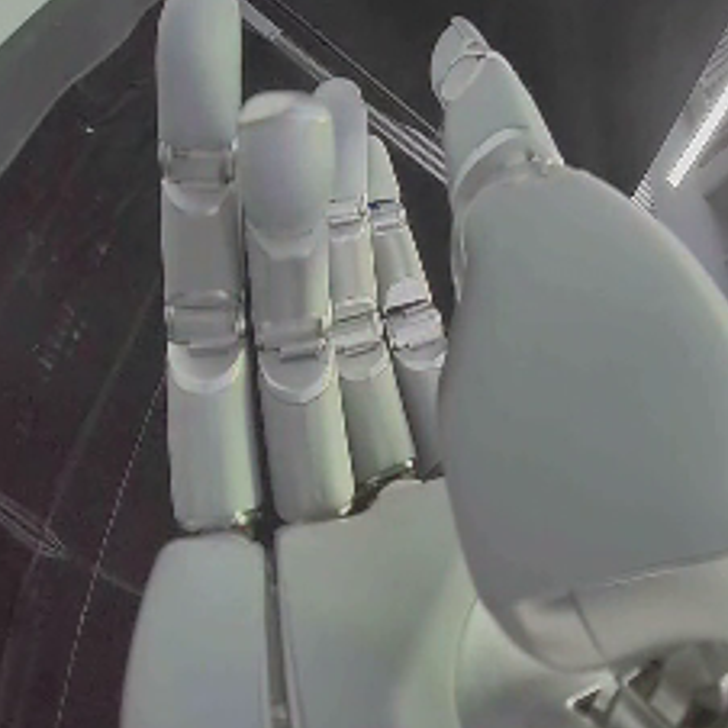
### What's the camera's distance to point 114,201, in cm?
75.8

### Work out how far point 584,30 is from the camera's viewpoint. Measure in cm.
94.5

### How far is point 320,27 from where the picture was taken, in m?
1.012

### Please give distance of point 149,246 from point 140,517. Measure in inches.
14.7

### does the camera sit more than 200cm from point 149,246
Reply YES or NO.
NO

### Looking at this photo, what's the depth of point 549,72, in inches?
40.6

